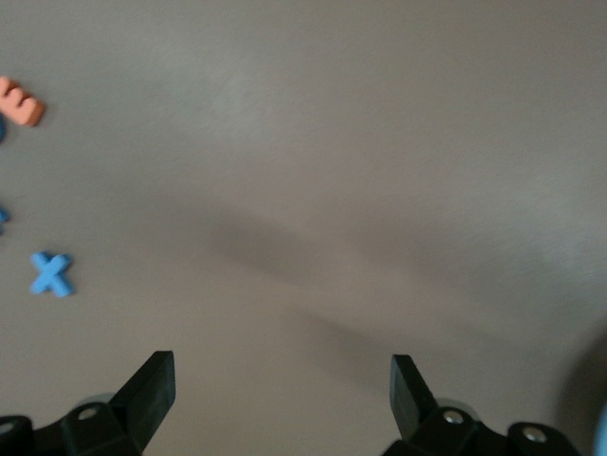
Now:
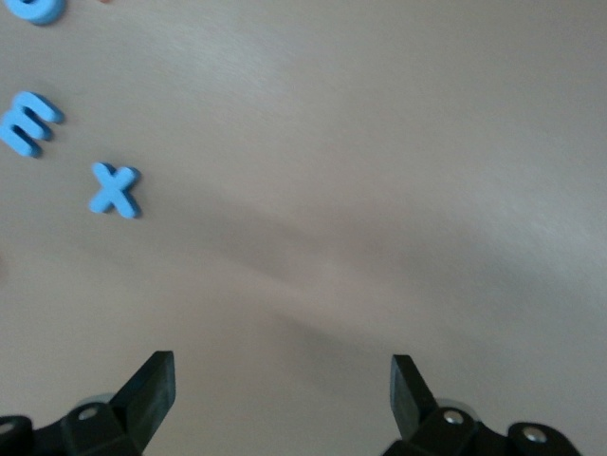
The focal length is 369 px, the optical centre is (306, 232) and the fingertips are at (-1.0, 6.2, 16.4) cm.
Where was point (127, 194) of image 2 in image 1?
[62, 276]
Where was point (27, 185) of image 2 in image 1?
out of view
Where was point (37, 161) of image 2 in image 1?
out of view
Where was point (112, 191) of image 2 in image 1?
[48, 276]
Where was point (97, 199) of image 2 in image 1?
[37, 282]
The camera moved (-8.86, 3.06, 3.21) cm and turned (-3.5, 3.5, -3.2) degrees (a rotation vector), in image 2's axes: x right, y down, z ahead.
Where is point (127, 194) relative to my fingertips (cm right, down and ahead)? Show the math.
In image 1: (62, 276)
Lens distortion: small
Without the rotation = (62, 276) rotated by (3.5, -3.5, 3.2) degrees = (28, 240)
Shift in x = 28 - 127 = -99 px
Pixels from centre = 28 - 306 = -278 px
Depth = (focal length * move right - pixels from centre * move ahead) / shift = (369 * (-8.86) - (-278) * 3.21) / (-99) = (-3269.34 - (-892.38)) / (-99) = -2376.96 / (-99) = 24.0 cm
Right of the camera ~ -11.8 cm
Down from the camera ~ -2.5 cm
From the fingertips = (right, down, depth) - fingertips = (-11.8, -2.5, 24.0) - (-1.0, 6.2, 16.4) = (-10.8, -8.7, 7.6) cm
Between the fingers? no
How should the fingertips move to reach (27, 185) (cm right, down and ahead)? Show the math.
In image 1: out of view, so can't triangulate
Depth ~ 23.8 cm
Right of the camera ~ -18.3 cm
Down from the camera ~ -3.0 cm
From the fingertips = (right, down, depth) - fingertips = (-18.3, -3.0, 23.8) - (-1.0, 6.2, 16.4) = (-17.3, -9.2, 7.4) cm
Between the fingers? no
